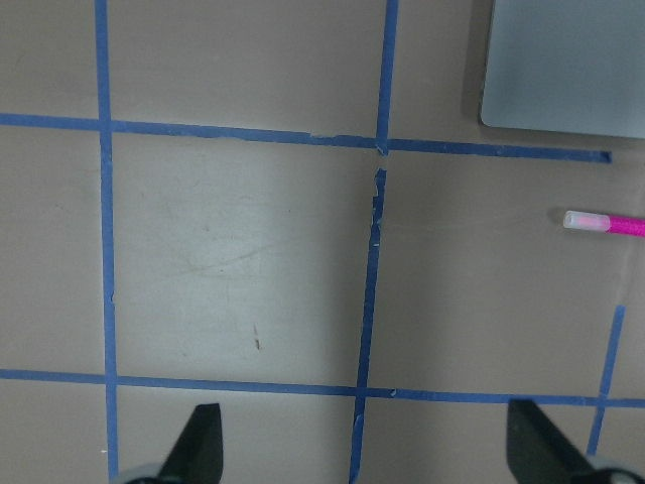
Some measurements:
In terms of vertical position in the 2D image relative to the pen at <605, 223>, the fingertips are further down.
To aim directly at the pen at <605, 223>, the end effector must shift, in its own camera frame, up.
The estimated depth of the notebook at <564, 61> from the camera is 39 cm.
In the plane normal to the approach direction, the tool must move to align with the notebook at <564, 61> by 19 cm to the right and 18 cm up.
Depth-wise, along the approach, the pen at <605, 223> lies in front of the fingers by 27 cm.
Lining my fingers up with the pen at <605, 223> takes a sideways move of 24 cm to the right.
